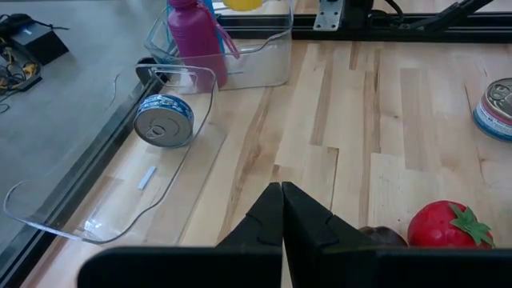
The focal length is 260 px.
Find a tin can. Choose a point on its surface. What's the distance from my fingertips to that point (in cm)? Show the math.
Where the fingertips would meet: pixel (282, 191), depth ~ 11.0 cm
Tin can: pixel (164, 117), depth ~ 37.4 cm
Forward = object depth - fingertip depth = 37.4 - 11.0 = 26.4 cm
Right of the fingertips ~ -14.6 cm
Down from the fingertips ~ -6.1 cm
Straight-line distance = sqrt(forward**2 + right**2 + down**2) = sqrt(26.4**2 + (-14.6)**2 + (-6.1)**2) = 30.8 cm
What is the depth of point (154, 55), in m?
0.46
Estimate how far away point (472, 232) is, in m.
0.23
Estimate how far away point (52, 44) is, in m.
2.44
